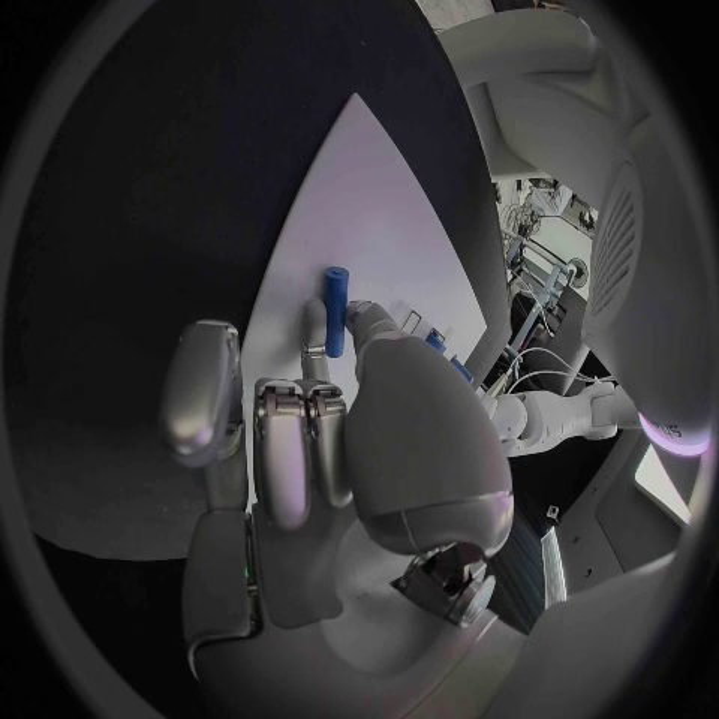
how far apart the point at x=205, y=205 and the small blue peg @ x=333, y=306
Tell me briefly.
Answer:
roughly 8.2 centimetres
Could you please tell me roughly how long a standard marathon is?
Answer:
About 42.2 kilometres
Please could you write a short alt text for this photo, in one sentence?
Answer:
A wrist-camera view of a robotic hand holding a small blue object above a pale surface.
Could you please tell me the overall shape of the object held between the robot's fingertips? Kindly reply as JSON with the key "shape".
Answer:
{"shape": "cylinder"}
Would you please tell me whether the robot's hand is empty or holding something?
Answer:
Holding something
